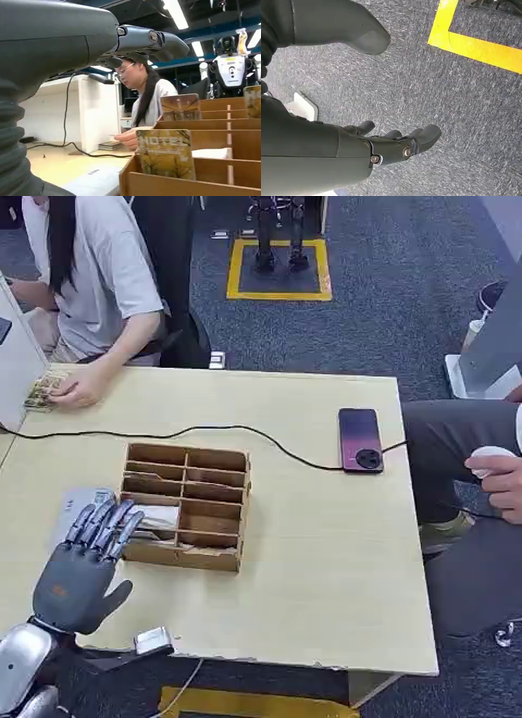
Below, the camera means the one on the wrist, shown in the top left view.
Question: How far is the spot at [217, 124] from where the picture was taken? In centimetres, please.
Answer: Approximately 20.5 centimetres

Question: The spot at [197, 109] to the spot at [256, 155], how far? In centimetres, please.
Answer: Approximately 8.7 centimetres

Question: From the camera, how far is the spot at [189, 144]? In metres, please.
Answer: Approximately 0.145 metres

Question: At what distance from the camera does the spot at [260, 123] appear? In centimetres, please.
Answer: Approximately 18.0 centimetres

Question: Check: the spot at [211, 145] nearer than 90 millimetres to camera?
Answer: No

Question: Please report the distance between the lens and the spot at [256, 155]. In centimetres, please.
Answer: Approximately 16.5 centimetres

